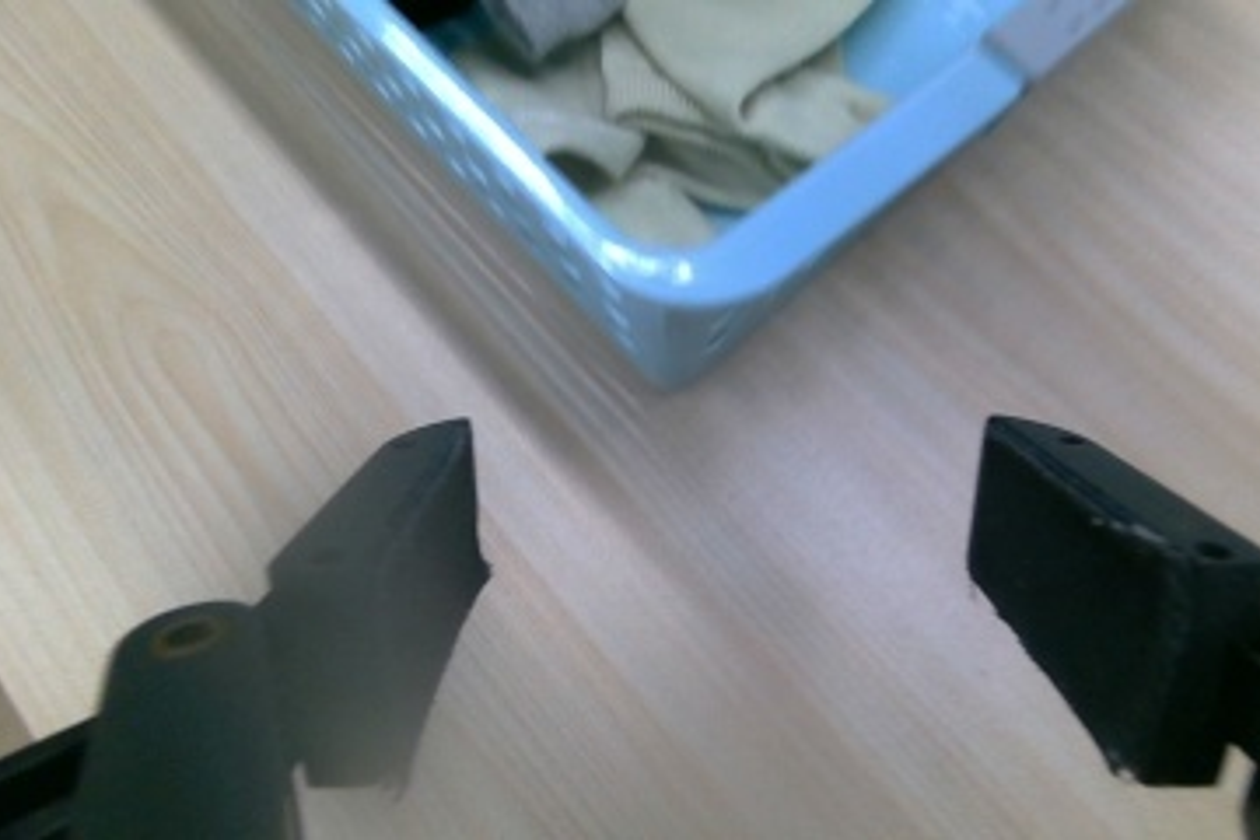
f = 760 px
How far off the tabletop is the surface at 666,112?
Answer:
0.024 m
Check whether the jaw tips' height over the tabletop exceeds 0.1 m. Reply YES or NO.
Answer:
NO
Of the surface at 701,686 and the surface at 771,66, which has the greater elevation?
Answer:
The surface at 771,66
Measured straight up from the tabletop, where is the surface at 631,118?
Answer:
0.023 m
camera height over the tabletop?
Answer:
0.178 m
